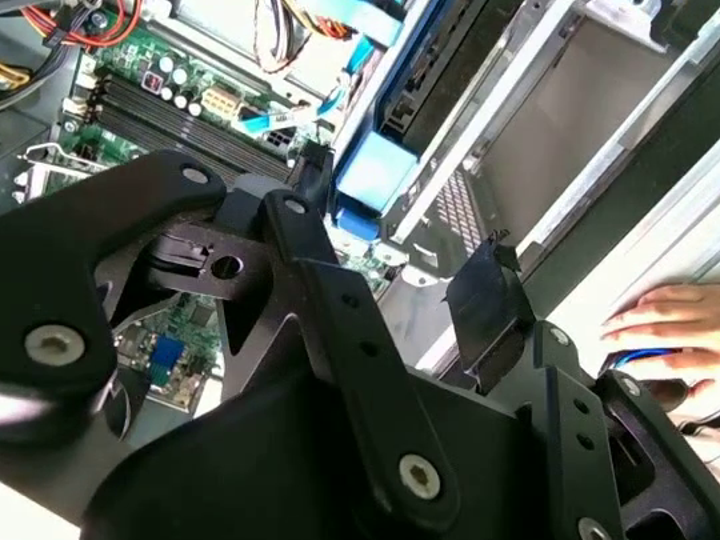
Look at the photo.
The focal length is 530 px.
[request] How far would I have to move to get from point x=292, y=291 to point x=676, y=211 in a straight line, in metres?
[reply] 0.378
[request] Which is closer to where the photo was taken from, point x=356, y=160 or point x=288, y=298?
[reply] point x=288, y=298
[request] Which is farther out, point x=278, y=220 or point x=659, y=178?
[reply] point x=659, y=178
[request] Could you figure out which of point x=278, y=460 and point x=676, y=211 is farther away?
[reply] point x=676, y=211
[request] Not the pixel distance, the real one: how far is point x=356, y=160 from point x=659, y=178, in metres?
[reply] 0.106
